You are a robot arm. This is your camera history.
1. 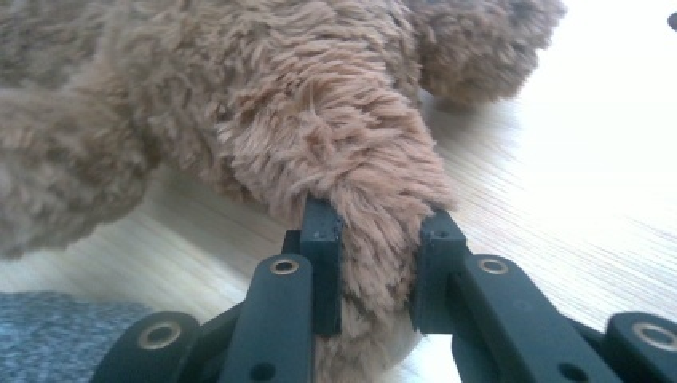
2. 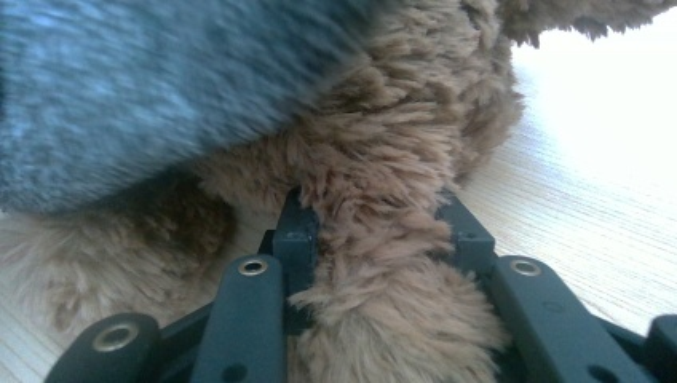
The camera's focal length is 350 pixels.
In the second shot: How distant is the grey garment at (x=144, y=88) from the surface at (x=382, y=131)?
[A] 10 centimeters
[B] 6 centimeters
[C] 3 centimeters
B

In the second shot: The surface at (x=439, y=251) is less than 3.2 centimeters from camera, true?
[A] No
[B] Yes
A

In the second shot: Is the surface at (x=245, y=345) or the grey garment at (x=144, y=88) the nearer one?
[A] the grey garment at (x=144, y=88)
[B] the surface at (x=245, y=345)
B

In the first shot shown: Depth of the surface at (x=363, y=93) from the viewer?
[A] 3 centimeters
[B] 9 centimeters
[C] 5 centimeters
B

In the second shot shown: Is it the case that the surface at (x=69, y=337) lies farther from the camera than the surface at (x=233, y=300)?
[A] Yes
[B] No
A

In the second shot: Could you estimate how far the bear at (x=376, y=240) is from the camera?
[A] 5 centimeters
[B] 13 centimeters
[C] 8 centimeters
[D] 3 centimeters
C

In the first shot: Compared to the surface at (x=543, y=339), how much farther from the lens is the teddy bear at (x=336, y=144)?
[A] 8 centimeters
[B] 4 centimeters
B

